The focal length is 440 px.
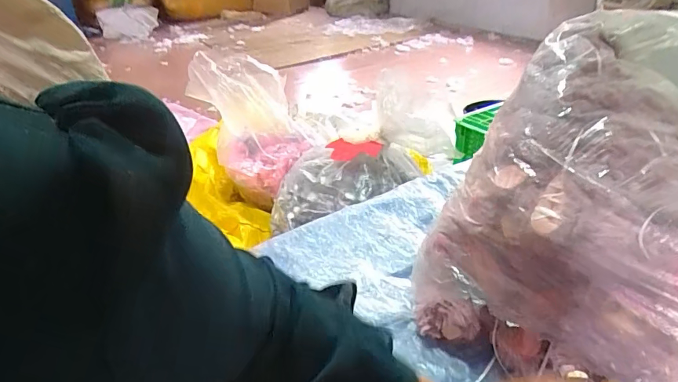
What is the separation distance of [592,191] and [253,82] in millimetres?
1128

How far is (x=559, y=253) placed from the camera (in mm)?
452

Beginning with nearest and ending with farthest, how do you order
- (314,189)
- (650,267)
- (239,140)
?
(650,267)
(314,189)
(239,140)

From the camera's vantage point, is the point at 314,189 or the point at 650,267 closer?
the point at 650,267

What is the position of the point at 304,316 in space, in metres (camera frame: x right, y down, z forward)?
(-0.028, 0.100, 0.352)

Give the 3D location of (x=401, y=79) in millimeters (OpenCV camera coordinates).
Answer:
(159, -284, 1112)

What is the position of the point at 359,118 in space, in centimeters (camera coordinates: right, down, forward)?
(10.7, -38.7, 234.0)

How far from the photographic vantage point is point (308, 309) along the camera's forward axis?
358mm

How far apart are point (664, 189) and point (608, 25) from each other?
0.250 m

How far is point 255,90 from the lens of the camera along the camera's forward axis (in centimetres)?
138.4

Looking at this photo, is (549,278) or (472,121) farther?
(472,121)

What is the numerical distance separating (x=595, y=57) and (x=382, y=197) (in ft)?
1.445

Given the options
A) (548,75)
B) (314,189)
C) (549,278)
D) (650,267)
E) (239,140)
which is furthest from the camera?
(239,140)

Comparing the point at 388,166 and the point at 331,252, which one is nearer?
the point at 331,252

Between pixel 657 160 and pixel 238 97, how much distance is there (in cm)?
115.0

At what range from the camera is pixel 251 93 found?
1381 millimetres

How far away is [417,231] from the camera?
30.34 inches

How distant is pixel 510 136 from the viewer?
0.525 m

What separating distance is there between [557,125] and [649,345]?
0.235 metres

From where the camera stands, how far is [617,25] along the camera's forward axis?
1.807ft

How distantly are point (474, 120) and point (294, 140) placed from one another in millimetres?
561

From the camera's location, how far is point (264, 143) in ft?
4.634

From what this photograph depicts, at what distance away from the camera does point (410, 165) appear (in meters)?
1.167
